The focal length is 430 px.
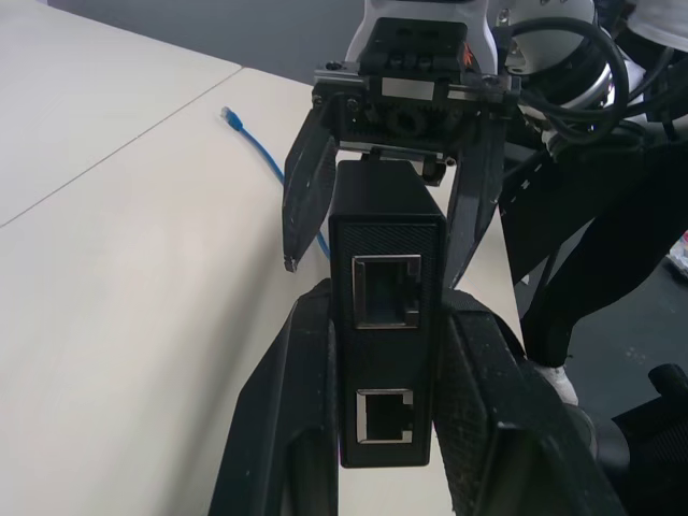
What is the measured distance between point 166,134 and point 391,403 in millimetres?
421

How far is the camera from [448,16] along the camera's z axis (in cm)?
15.5

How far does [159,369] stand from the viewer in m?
0.238

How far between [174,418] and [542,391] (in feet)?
0.680

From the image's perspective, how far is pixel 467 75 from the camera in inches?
5.57

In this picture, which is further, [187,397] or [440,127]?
[187,397]

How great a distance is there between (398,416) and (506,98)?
10.8 cm

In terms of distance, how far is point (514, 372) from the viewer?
2.52 inches

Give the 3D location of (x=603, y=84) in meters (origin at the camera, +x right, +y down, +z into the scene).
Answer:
(0.157, -0.107, 0.254)

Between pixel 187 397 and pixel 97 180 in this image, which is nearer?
pixel 187 397

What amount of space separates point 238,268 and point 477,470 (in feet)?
0.881

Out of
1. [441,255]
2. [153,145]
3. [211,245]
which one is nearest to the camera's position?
[441,255]

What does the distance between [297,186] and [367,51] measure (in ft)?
0.182

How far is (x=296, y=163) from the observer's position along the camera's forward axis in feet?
0.457

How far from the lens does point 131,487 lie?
0.631 ft

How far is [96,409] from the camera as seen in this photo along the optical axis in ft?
0.703

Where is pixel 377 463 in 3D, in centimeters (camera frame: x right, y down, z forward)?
(0.7, 4.2, 8.7)

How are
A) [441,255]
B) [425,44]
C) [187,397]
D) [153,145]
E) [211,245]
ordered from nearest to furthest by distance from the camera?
[441,255] → [425,44] → [187,397] → [211,245] → [153,145]

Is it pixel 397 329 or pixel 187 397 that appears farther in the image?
pixel 187 397

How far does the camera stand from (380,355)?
0.259 feet

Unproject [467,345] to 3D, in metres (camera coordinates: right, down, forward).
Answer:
(0.020, 0.014, 0.070)

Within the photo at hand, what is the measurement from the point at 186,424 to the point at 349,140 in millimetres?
167

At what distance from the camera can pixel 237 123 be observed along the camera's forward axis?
1.519 ft
